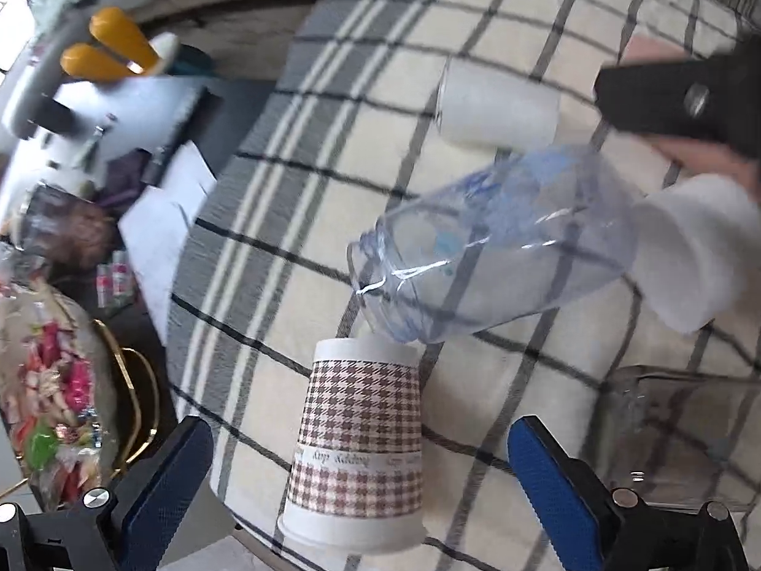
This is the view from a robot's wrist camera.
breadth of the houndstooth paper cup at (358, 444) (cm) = 5.7
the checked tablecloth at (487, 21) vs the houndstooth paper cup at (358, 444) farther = checked tablecloth
